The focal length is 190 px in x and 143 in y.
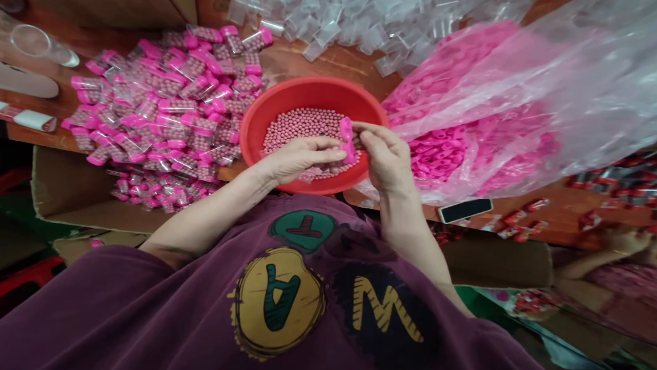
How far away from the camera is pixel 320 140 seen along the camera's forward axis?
28.4 centimetres

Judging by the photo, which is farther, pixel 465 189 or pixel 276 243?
pixel 465 189

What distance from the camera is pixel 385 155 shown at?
0.887 feet

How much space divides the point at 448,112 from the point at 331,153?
0.327m

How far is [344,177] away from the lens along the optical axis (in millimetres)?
522

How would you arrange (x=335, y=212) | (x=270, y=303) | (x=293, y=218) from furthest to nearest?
(x=335, y=212)
(x=293, y=218)
(x=270, y=303)

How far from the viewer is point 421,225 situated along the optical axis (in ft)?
1.005

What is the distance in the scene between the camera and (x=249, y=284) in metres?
0.130

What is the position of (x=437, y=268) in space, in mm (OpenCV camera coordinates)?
(149, 157, 306)

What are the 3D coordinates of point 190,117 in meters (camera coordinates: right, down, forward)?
(-0.284, -0.185, 0.355)

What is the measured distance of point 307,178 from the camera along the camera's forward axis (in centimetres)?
52.9

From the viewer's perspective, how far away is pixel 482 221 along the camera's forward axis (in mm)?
803

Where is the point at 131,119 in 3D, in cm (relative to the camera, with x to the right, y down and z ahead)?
(-42.3, -18.9, 34.9)

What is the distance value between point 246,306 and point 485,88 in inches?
22.98

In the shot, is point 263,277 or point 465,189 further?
point 465,189

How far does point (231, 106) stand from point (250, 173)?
0.290 meters

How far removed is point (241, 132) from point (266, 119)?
103 millimetres

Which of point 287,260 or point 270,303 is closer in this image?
point 270,303

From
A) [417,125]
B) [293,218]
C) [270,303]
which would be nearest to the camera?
[270,303]

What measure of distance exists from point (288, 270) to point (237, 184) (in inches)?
6.24

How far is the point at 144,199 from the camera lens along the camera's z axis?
653 millimetres

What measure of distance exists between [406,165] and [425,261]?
0.179 metres

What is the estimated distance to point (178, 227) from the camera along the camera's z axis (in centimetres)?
22.3
